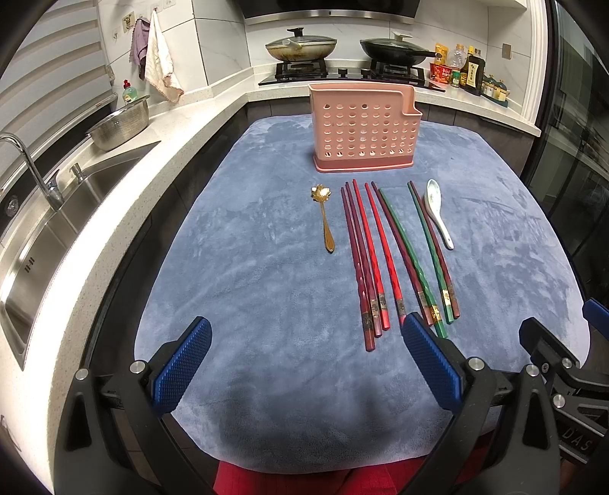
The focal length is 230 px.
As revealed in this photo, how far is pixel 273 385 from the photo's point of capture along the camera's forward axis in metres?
0.191

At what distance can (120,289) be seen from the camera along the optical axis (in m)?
0.258

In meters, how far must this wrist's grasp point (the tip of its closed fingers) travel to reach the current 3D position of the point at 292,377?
0.108

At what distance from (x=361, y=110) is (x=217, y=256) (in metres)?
0.295

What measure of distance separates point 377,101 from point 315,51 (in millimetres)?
735

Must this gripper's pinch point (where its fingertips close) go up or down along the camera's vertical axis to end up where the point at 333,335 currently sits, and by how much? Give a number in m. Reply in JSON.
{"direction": "down", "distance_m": 0.052}

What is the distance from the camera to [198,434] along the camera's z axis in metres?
0.155

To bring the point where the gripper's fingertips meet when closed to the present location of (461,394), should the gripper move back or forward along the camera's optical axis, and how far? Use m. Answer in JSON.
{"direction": "back", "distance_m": 0.078}

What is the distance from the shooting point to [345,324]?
224mm

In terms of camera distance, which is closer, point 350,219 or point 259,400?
point 259,400

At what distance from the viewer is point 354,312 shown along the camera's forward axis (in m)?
0.231

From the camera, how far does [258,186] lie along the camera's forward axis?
38.2 cm

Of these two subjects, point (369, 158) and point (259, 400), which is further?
point (369, 158)

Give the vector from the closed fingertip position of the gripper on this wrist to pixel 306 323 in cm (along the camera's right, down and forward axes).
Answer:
(0.1, 4.2, 9.8)

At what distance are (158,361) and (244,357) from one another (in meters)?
0.156

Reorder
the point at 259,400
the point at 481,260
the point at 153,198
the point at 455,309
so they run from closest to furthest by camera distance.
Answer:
the point at 259,400, the point at 455,309, the point at 481,260, the point at 153,198

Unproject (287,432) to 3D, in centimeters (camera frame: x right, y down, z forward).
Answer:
(-1.6, 16.5, 16.0)

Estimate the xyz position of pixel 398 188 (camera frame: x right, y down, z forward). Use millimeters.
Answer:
(153, -96, 353)

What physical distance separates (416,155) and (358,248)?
287 mm

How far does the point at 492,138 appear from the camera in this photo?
2.262ft

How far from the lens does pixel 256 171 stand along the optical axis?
41.4cm

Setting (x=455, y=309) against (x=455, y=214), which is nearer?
(x=455, y=309)

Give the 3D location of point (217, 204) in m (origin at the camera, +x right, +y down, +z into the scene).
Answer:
(-0.144, -0.070, 0.362)

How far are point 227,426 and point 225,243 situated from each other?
0.749 feet

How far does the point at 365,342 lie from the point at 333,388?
55 mm

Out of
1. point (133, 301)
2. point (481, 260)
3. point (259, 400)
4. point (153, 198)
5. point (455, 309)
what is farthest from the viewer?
point (153, 198)

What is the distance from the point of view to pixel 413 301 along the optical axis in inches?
9.07
